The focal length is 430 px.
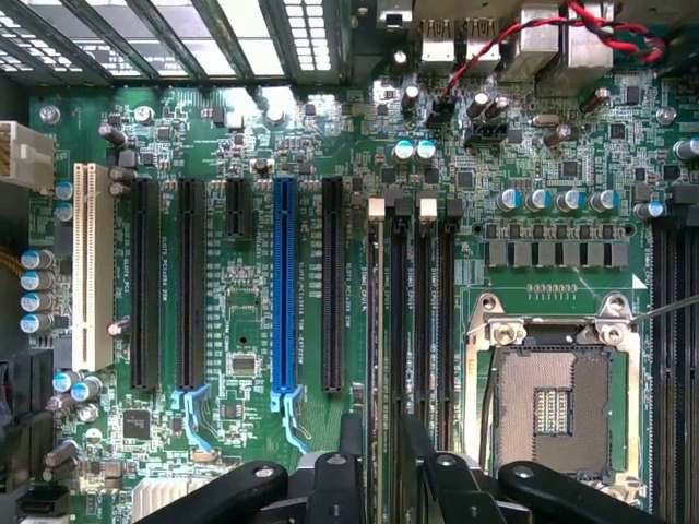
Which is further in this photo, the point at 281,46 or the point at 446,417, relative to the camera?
the point at 446,417

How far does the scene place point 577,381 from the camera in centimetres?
18.5

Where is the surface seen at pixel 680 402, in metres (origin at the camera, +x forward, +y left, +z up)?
(0.185, -0.145, -0.059)

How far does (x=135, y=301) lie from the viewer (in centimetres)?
18.1

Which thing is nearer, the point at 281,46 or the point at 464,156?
the point at 281,46

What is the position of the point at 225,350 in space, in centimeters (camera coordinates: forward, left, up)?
(18.9, 5.4, -3.7)

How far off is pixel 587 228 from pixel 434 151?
0.07 m

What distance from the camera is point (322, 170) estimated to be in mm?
189

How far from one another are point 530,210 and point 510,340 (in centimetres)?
5.7

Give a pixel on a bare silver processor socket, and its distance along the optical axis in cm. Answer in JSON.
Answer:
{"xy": [551, 404], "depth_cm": 18.6}

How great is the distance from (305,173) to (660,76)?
161 millimetres

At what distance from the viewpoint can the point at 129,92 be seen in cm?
18.9

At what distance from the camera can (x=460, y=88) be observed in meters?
0.19

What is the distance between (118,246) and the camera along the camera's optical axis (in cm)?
18.9

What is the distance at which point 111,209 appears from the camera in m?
0.18

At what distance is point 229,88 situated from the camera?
0.19 meters

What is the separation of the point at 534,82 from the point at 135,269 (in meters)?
0.19
